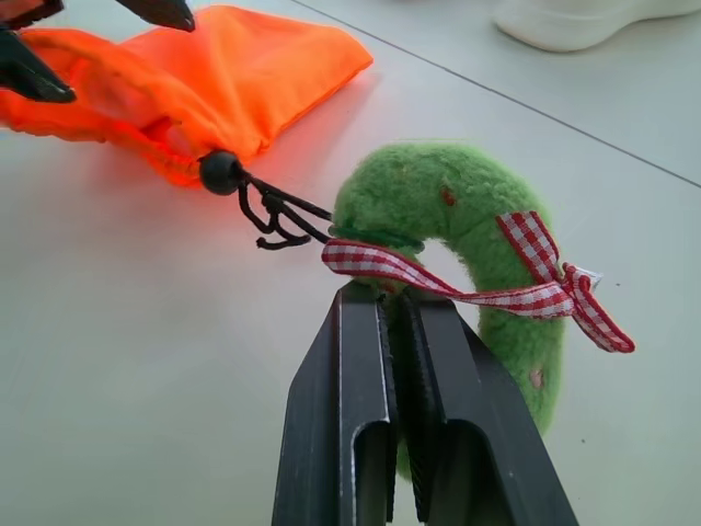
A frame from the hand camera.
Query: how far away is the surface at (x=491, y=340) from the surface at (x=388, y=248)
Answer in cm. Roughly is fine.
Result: 3 cm.
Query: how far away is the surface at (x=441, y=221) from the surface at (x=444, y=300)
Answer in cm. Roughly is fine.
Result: 2 cm.
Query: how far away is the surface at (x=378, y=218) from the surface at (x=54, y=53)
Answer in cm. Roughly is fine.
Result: 18 cm.
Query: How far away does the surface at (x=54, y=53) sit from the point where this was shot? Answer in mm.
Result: 181 mm.
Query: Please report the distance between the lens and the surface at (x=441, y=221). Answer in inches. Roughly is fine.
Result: 4 in.
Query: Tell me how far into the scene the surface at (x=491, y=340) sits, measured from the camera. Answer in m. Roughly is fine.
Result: 0.09 m.
